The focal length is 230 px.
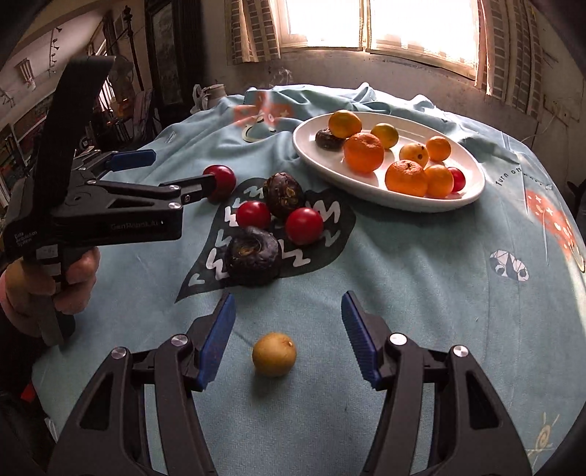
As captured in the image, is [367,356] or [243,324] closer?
[367,356]

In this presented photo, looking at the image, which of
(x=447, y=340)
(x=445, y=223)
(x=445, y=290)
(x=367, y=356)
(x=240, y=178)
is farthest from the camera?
(x=240, y=178)

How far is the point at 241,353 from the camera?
13.0cm

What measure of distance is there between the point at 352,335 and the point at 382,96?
618 millimetres

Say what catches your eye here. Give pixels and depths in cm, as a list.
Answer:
- blue tablecloth [421, 293]: 13.2 cm
- white plate [473, 190]: 17.6 cm
- small yellow fruit [274, 353]: 11.0 cm

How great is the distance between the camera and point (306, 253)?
7.24 inches

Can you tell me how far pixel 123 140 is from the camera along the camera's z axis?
7.319ft

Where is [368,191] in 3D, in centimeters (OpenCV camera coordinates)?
(6.5, -3.9, 17.6)

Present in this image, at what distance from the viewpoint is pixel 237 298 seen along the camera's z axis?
0.525 feet

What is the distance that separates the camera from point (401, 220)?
188 mm

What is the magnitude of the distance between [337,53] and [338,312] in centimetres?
119.9

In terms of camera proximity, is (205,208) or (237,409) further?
(205,208)

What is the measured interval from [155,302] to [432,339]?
0.20 meters

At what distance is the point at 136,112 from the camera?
54.51 inches

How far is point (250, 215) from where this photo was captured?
0.19 metres

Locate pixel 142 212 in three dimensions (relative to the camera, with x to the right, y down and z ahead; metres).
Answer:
(-0.074, -0.013, 0.096)

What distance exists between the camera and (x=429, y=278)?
5.40 inches

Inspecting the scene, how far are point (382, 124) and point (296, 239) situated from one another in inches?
8.64
